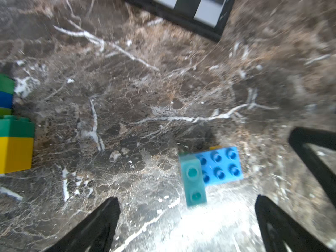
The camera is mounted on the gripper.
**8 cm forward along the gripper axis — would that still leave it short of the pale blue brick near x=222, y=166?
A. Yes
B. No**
B

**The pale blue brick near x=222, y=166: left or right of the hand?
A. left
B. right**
B

